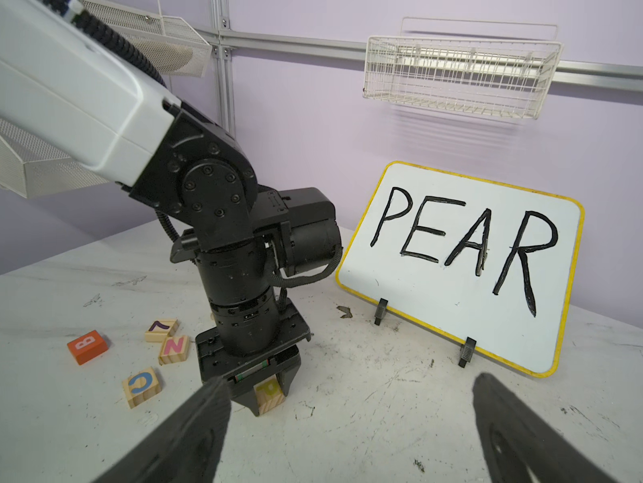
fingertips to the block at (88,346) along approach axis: 0.181 m
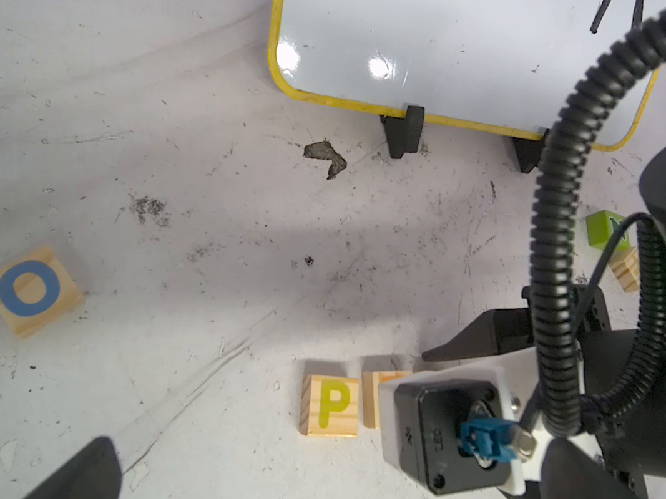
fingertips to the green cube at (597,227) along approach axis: 0.282 m
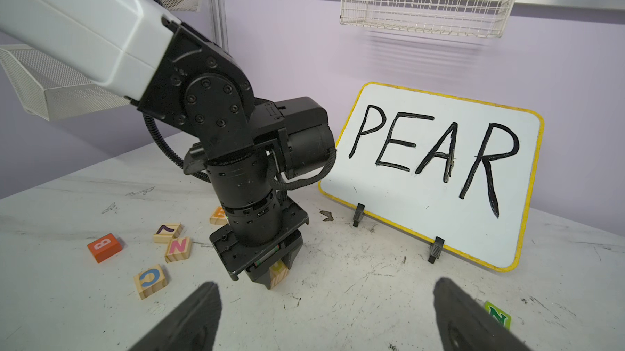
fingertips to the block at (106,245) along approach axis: 0.187 m
